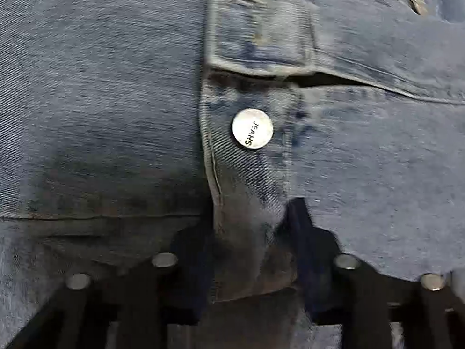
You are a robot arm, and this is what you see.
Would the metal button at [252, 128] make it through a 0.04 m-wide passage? yes
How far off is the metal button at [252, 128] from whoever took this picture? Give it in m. 0.10
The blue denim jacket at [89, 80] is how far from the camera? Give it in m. 0.09
